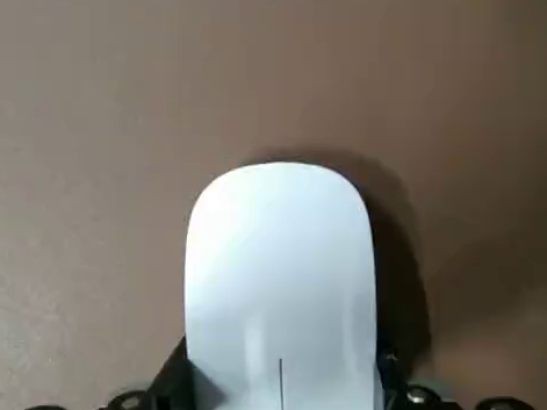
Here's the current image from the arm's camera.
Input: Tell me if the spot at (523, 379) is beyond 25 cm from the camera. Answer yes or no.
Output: no
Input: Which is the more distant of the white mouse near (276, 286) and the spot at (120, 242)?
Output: spot at (120, 242)
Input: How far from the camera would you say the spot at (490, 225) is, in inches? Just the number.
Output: 5.7
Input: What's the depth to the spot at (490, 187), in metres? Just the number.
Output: 0.143
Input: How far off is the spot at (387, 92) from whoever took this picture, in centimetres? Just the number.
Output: 14.1
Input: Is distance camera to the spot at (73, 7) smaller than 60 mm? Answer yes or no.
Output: no
